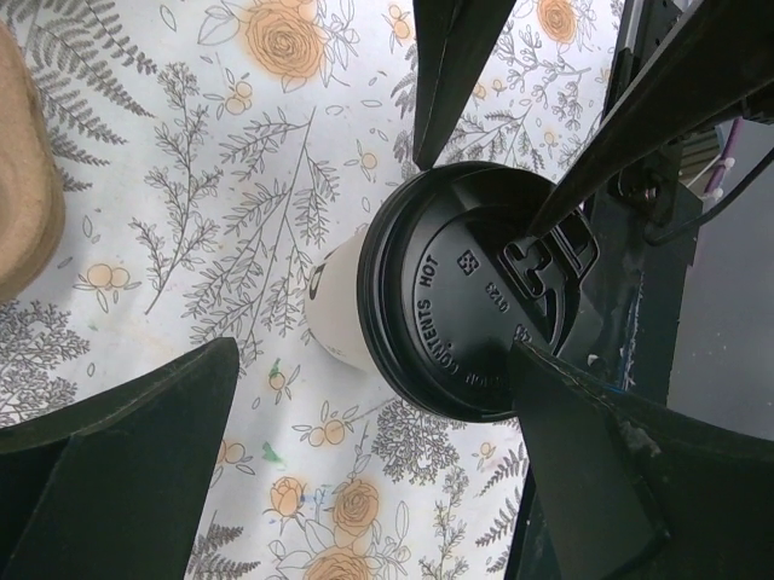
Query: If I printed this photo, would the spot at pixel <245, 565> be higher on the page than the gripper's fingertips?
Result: Nope.
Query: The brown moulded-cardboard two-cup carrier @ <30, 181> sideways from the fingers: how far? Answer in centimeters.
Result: Left: 10 cm.
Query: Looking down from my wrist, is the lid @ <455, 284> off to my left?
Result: Nope.
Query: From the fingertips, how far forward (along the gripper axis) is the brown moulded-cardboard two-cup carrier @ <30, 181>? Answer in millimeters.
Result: 34 mm.
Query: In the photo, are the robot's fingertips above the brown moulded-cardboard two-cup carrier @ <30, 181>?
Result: Nope.
